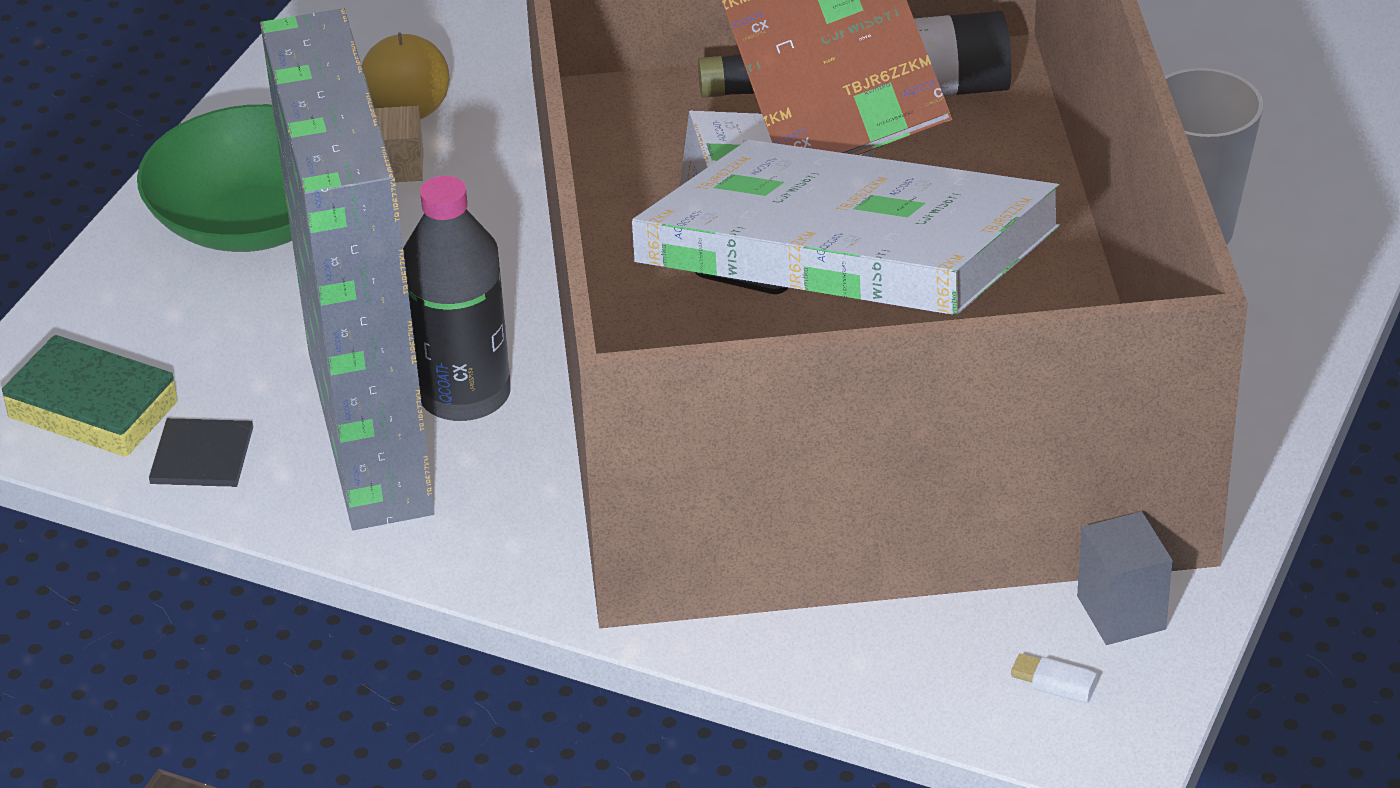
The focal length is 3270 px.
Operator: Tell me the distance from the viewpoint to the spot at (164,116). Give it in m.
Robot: 3.60 m
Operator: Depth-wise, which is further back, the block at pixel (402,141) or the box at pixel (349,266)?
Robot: the block
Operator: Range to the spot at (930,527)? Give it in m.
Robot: 2.05 m
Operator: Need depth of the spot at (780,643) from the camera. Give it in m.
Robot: 2.06 m
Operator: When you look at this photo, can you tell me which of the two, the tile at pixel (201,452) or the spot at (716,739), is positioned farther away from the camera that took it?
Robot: the spot at (716,739)
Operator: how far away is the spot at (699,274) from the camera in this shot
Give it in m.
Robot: 2.32 m
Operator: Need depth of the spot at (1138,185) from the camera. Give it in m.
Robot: 2.19 m
